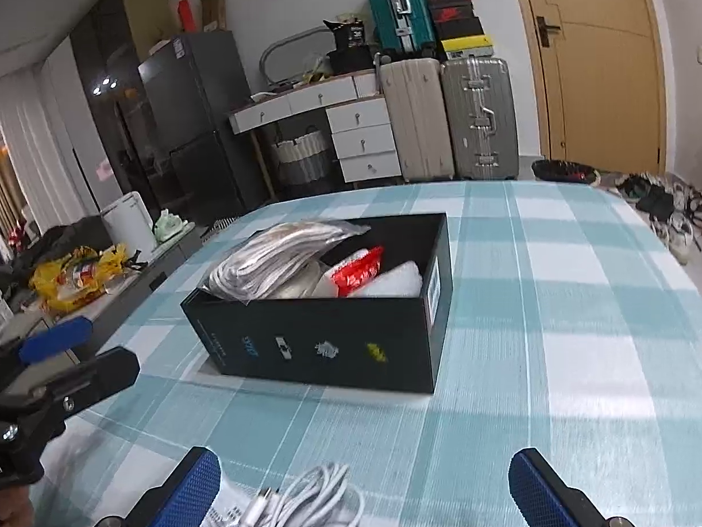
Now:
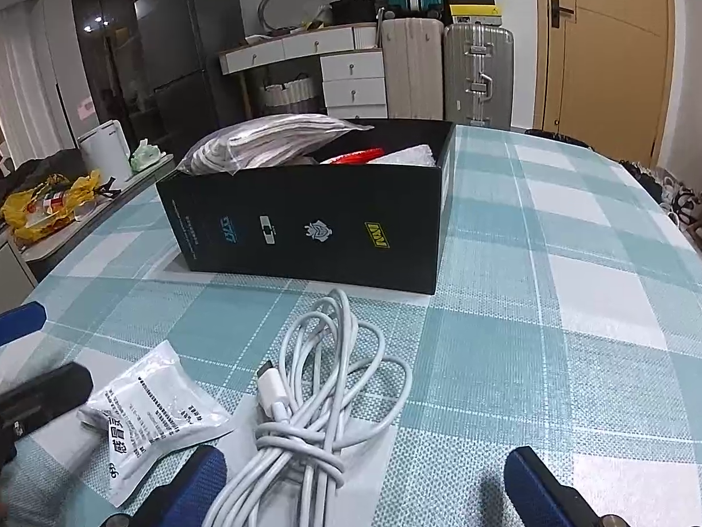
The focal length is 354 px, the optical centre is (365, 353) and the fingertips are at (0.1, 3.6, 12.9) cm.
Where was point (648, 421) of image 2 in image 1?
[627, 496]
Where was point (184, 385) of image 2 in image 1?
[227, 487]
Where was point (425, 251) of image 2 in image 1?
[419, 364]
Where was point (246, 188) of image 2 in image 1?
[259, 315]
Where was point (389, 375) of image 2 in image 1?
[391, 477]
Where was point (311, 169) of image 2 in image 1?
[314, 303]
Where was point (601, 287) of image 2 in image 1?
[593, 361]
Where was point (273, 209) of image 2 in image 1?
[286, 331]
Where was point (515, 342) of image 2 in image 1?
[503, 436]
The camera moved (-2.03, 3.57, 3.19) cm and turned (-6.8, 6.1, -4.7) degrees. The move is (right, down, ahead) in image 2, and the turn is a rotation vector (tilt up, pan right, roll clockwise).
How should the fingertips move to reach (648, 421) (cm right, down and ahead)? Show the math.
Match in image 1: (627, 496)
Lens distortion: too large to triangulate
Estimated depth ≈ 12.8 cm
Right of the camera ≈ 13.7 cm
Down from the camera ≈ 3.3 cm
From the fingertips = (right, down, depth) - fingertips = (13.7, 3.3, 12.8) - (0.1, 3.6, 12.9) = (13.6, -0.3, -0.1) cm
If I closed now, would that point be between the fingertips? no
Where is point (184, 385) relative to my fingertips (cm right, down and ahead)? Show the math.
Match in image 1: (227, 487)
Lens distortion: too large to triangulate
Estimated depth ≈ 15.9 cm
Right of the camera ≈ -9.0 cm
Down from the camera ≈ 1.6 cm
From the fingertips = (right, down, depth) - fingertips = (-9.0, 1.6, 15.9) - (0.1, 3.6, 12.9) = (-9.1, -2.0, 3.0) cm
If I closed now, would that point be between the fingertips? no
